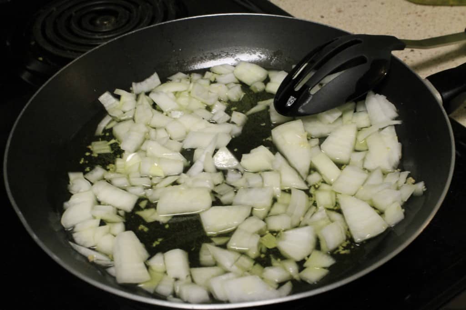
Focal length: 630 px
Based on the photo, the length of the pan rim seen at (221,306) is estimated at 242 mm.
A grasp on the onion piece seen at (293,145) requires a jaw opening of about 22 mm.
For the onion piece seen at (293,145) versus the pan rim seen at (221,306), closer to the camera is the pan rim.
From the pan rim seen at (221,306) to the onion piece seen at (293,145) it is 150 mm.
